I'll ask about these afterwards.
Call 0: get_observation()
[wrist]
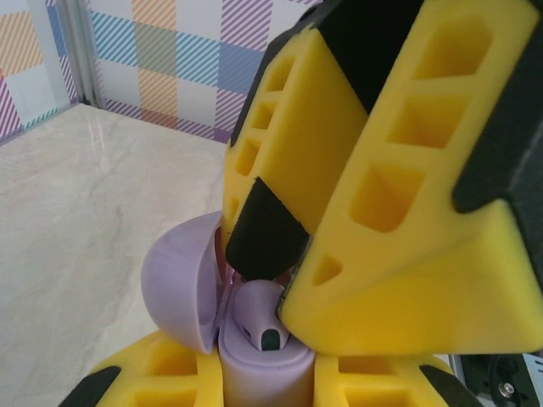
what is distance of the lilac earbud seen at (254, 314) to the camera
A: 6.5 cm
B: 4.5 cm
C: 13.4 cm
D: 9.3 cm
A
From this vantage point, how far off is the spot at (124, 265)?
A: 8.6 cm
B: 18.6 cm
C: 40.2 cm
C
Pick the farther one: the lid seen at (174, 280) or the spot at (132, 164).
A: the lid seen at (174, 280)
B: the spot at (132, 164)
B
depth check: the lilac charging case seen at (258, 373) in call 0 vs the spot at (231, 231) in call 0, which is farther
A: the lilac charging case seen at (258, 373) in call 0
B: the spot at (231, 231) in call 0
B
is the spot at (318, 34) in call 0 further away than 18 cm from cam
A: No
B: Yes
A
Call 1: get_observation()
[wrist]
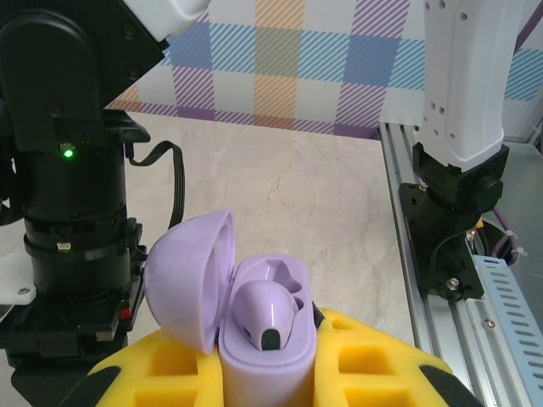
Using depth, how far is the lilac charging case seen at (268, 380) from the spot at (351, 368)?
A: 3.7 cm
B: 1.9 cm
B
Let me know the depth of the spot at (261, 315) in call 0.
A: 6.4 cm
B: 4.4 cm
A
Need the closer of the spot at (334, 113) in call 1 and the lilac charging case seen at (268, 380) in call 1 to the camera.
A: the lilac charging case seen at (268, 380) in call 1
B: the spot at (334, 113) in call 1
A
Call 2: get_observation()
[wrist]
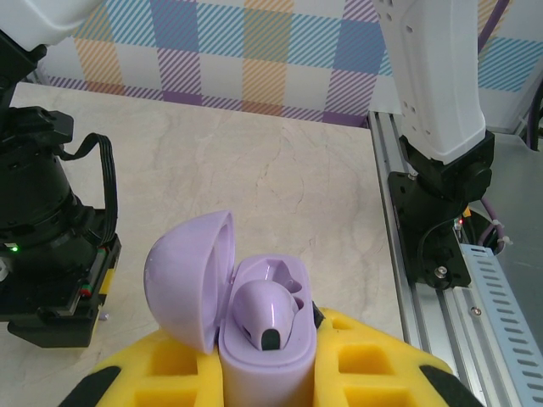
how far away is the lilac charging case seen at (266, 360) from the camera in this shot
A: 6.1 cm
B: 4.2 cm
A
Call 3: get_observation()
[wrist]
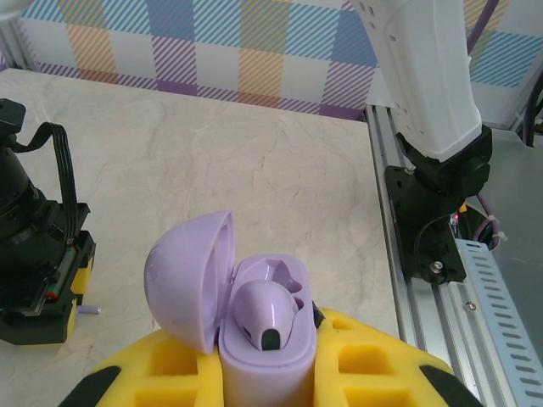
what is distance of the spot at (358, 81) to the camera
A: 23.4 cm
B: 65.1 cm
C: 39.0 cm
B
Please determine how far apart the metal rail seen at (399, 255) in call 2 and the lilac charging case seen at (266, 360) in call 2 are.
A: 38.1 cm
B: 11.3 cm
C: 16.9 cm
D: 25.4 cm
A
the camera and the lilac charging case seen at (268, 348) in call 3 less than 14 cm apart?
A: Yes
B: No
A
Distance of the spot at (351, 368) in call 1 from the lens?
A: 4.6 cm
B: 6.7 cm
B
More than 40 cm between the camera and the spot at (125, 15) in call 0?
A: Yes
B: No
A
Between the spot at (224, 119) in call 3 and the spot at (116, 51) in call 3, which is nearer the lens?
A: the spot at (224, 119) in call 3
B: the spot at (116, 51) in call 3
A
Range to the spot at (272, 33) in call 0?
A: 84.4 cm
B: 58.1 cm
B
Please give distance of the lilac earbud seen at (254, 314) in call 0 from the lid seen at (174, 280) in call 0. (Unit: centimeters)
1.7 cm
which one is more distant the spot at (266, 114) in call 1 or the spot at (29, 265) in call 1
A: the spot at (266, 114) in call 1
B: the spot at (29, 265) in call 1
A
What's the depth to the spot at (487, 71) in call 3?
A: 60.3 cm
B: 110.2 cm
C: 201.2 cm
A
